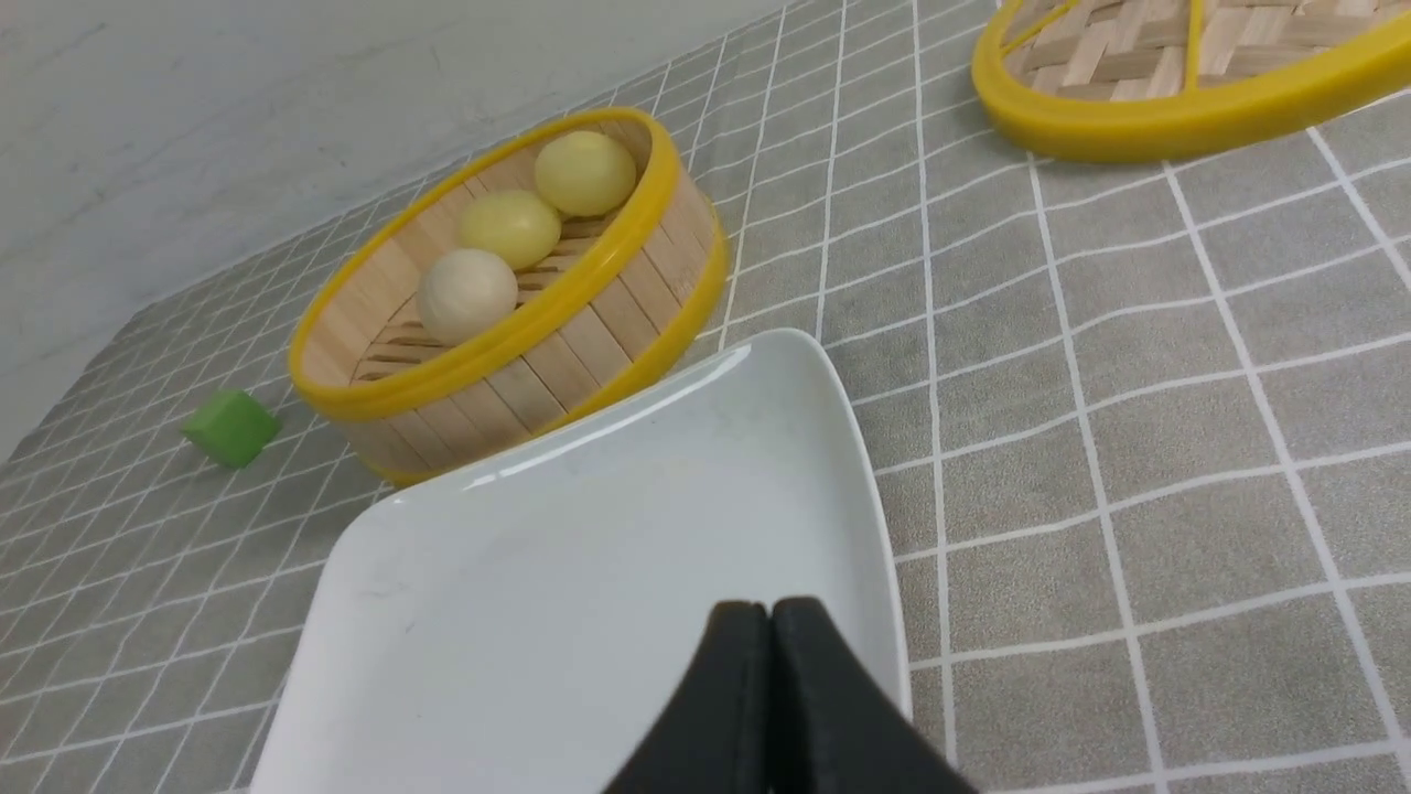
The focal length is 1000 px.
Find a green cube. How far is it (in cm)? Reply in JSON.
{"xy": [233, 426], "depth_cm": 61.1}
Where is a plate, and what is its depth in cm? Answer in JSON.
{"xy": [521, 586], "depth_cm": 39.3}
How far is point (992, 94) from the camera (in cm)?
46.5
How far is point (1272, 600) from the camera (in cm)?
24.8
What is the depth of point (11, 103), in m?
0.953
